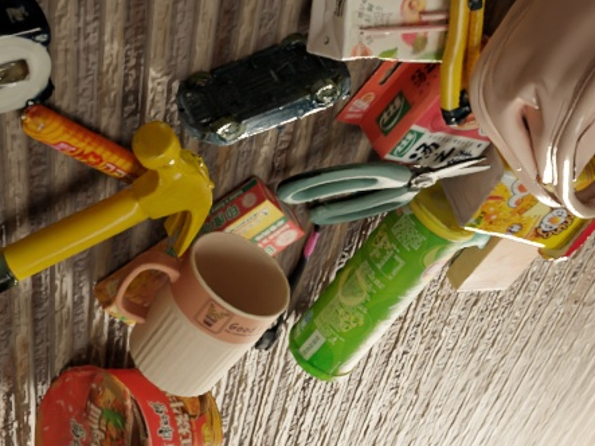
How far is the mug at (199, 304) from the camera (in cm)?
92.9
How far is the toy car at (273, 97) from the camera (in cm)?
83.0
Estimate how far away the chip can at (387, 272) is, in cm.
111.0
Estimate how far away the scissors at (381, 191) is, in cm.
98.5
